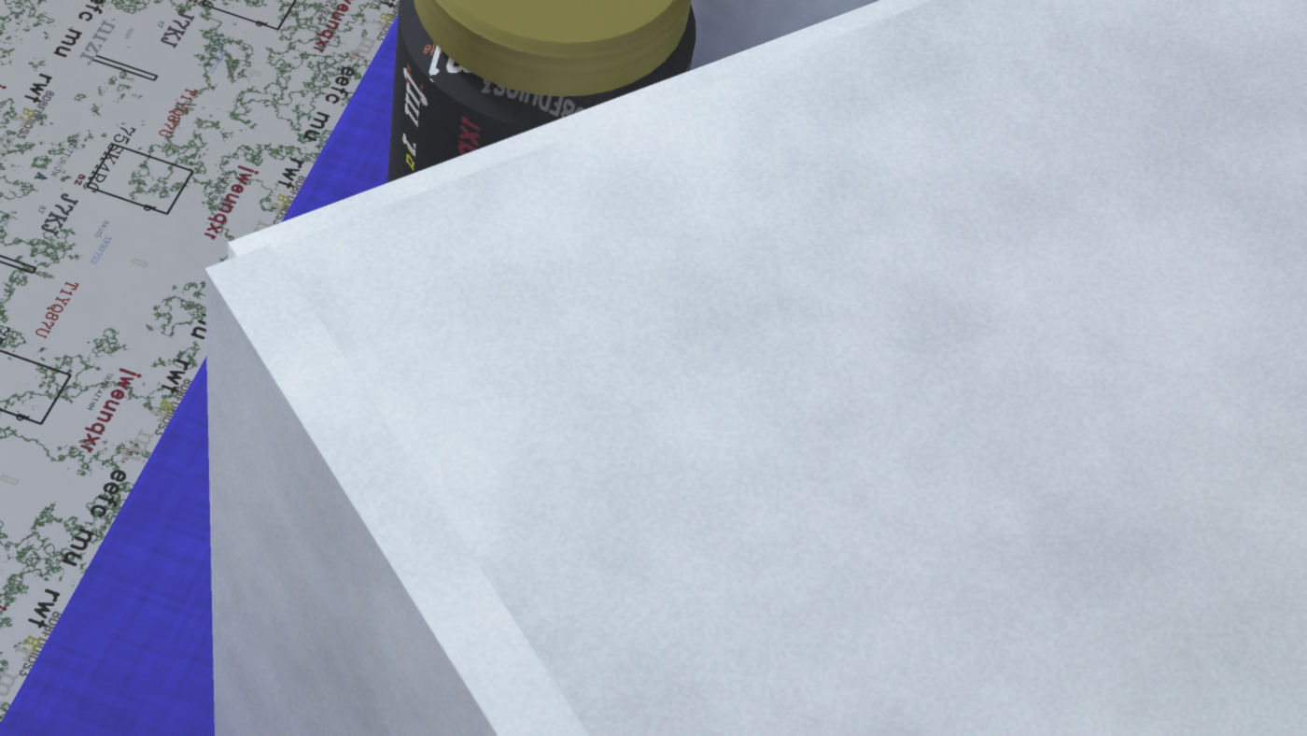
The spot at (774,145) appears at a camera distance of 43 cm.
Out of the spot at (459,88) and the spot at (702,59), the one further from the camera is the spot at (702,59).
The depth of the spot at (1013,474) is 40 cm.
The straight-line distance between the spot at (275,697) and the spot at (1013,474) is 14 cm.
Seen from the camera, the spot at (400,556) lies at a depth of 37 cm.
Taking the spot at (910,431) as the reference, the spot at (275,697) is farther away by 6 cm.
The straight-line distance between the spot at (702,59) and the spot at (459,88) is 12 cm.
